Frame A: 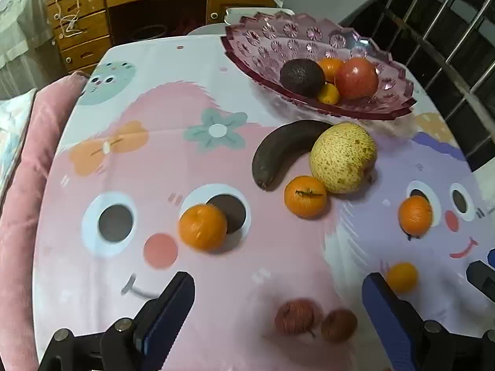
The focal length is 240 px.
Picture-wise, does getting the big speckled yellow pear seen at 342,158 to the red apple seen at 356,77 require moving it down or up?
up
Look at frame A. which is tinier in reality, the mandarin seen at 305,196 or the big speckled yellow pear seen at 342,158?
the mandarin
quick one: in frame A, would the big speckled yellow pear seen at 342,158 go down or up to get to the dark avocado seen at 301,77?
up
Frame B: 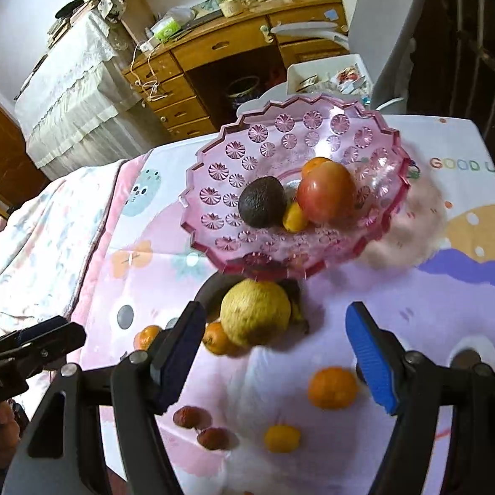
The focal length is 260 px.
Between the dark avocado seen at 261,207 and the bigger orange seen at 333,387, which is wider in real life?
the dark avocado
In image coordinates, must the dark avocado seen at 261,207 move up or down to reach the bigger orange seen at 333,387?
down
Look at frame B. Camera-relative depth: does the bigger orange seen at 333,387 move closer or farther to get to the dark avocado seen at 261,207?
farther
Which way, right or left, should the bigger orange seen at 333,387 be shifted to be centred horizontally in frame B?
left
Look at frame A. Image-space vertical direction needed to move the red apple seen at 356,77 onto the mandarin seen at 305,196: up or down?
down
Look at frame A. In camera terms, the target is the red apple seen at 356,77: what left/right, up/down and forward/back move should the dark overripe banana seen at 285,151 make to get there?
right: 0.095 meters, then up: 0.111 meters, then forward: 0.025 meters
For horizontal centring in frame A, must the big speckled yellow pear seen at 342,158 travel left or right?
left
